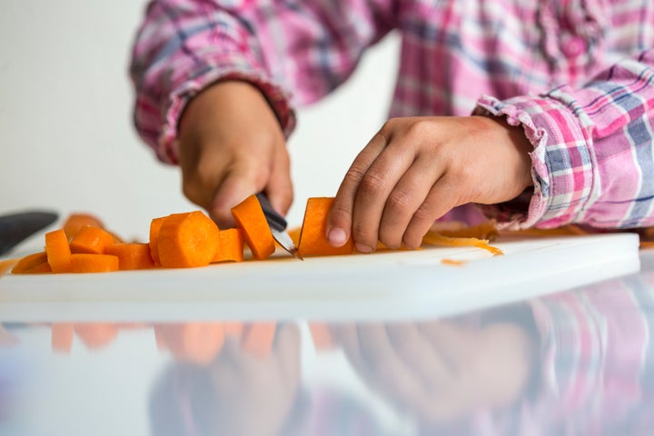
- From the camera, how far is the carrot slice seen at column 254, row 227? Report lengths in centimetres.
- 54.8 cm
